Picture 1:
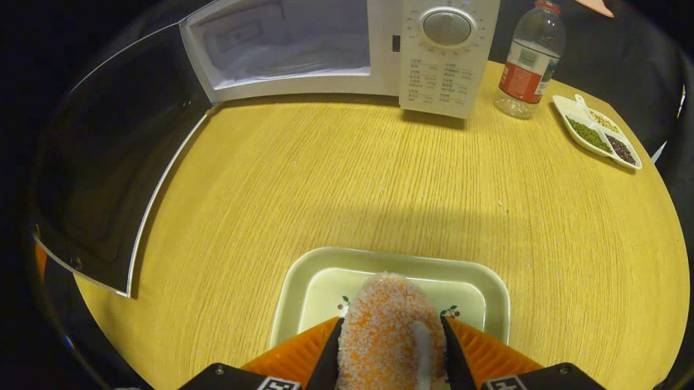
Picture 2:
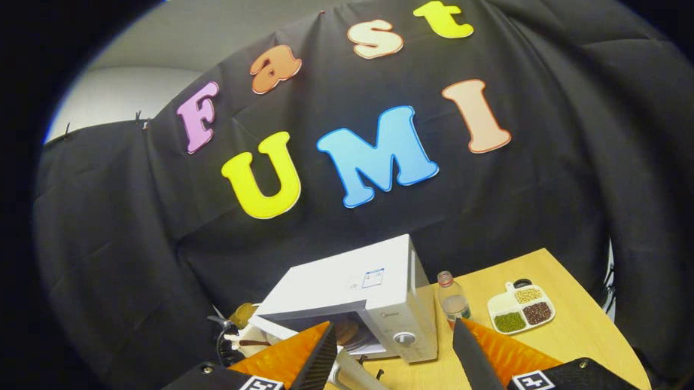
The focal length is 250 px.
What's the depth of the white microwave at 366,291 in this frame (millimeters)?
420 mm.
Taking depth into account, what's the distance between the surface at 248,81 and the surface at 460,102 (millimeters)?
735 mm.
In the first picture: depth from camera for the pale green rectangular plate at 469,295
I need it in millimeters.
135 mm.
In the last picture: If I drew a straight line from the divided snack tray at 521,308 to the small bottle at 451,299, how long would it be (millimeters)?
209 mm.
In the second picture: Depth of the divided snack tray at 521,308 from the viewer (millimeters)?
400 mm.
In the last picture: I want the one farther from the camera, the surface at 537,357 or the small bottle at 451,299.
The small bottle at 451,299.
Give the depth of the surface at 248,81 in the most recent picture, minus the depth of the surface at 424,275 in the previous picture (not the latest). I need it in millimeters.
603 mm.
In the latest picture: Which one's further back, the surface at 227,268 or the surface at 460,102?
The surface at 227,268.
